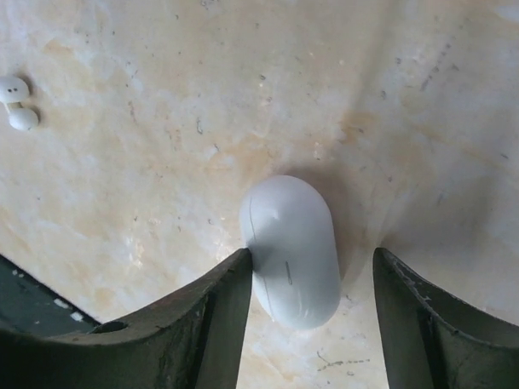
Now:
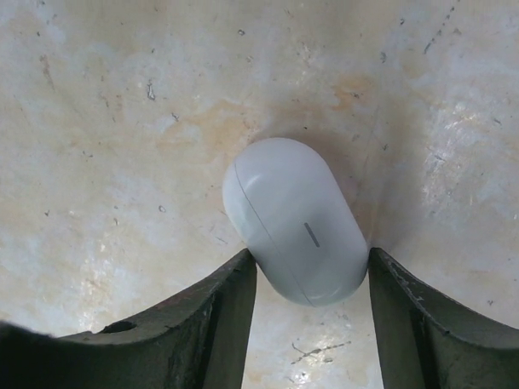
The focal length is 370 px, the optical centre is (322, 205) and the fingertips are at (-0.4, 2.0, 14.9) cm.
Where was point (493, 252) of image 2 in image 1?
[510, 291]
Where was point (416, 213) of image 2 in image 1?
[424, 242]
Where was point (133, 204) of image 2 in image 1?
[190, 216]
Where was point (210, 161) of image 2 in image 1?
[243, 184]
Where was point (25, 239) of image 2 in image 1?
[122, 237]
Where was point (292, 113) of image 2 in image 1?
[306, 145]
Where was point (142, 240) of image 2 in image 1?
[197, 245]
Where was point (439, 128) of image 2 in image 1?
[442, 161]
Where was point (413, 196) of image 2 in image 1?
[420, 226]
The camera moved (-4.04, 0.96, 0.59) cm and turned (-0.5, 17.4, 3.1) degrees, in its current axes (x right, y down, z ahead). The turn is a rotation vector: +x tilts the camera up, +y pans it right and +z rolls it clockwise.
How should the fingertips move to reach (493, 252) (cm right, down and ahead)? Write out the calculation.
Match in image 1: (510, 291)
Lens distortion: small
Corrected for the turn = (510, 291) rotated by (0.5, -17.4, -3.1) degrees = (388, 273)
Disparity in x = 388 - 493 = -105 px
Pixels from centre = 388 - 322 = 66 px
Depth = (focal length · move right - pixels from centre · move ahead) / disparity = (370 · (-4.04) - 66 · 0.59) / (-105) = (-1494.8 - 38.94) / (-105) = -1533.74 / (-105) = 14.6 cm
Right of the camera = (x - centre x) · depth / focal length = (493 - 322) · 14.6 / 370 = 6.7 cm
Down from the camera = (y - centre y) · depth / focal length = (252 - 205) · 14.6 / 370 = 1.9 cm
From the fingertips = (right, down, depth) - fingertips = (6.7, 1.9, 14.6) - (-0.4, 2.0, 14.9) = (7.1, -0.1, -0.3) cm
Between the fingers? no
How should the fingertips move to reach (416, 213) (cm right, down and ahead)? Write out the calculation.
Match in image 1: (424, 242)
Lens distortion: small
Corrected for the turn = (424, 242) rotated by (0.5, -17.4, -3.1) degrees = (311, 235)
Disparity in x = 311 - 416 = -105 px
Pixels from centre = 311 - 322 = -11 px
Depth = (focal length · move right - pixels from centre · move ahead) / disparity = (370 · (-4.04) - (-11) · 0.59) / (-105) = (-1494.8 - (-6.49)) / (-105) = -1488.31 / (-105) = 14.2 cm
Right of the camera = (x - centre x) · depth / focal length = (416 - 322) · 14.2 / 370 = 3.6 cm
Down from the camera = (y - centre y) · depth / focal length = (213 - 205) · 14.2 / 370 = 0.3 cm
From the fingertips = (right, down, depth) - fingertips = (3.6, 0.3, 14.2) - (-0.4, 2.0, 14.9) = (4.0, -1.7, -0.7) cm
Between the fingers? maybe
